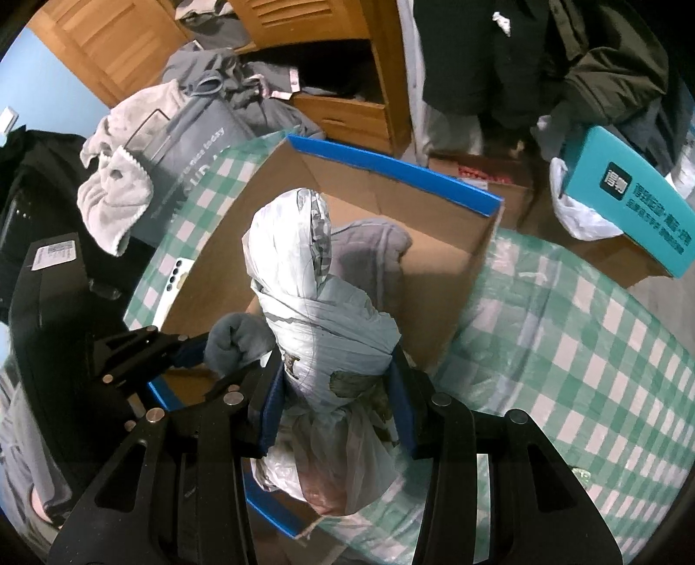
[request] Which one is deeper in the image, the spot at column 441, row 419 or the wooden cabinet @ column 330, row 57?
[reply] the wooden cabinet @ column 330, row 57
[request] distance camera the spot at column 208, row 104
[reply] 15.4in
[request] Please estimate how far the wooden cabinet @ column 330, row 57 lies from the spot at column 351, row 315.
[reply] 40.1in
